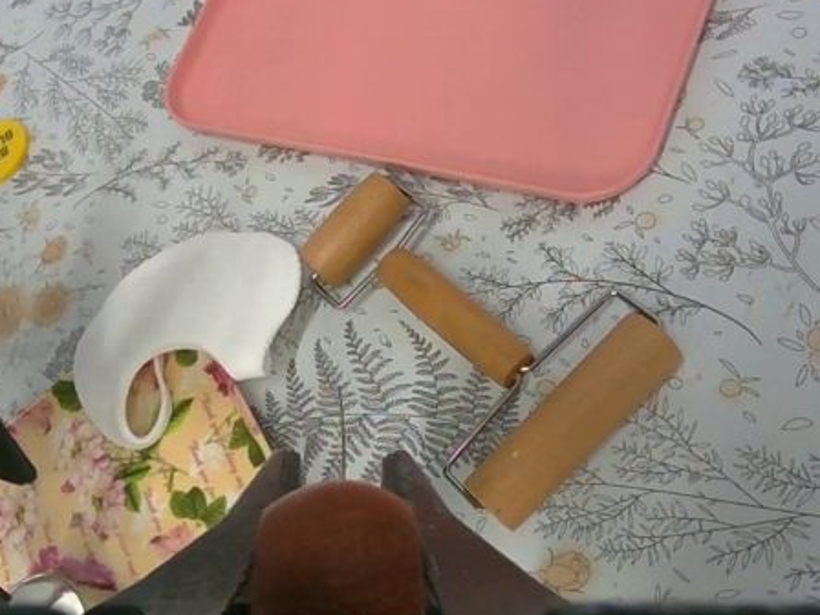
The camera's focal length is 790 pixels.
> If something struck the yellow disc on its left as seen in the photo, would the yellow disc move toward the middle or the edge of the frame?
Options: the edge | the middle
the middle
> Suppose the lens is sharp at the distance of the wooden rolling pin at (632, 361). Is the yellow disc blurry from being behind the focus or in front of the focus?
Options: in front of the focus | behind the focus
behind the focus
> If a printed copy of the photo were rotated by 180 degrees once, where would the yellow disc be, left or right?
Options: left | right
right
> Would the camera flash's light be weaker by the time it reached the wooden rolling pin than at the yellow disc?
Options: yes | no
no
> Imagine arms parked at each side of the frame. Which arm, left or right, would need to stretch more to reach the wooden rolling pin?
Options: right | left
left
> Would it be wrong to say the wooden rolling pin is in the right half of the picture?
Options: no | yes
no
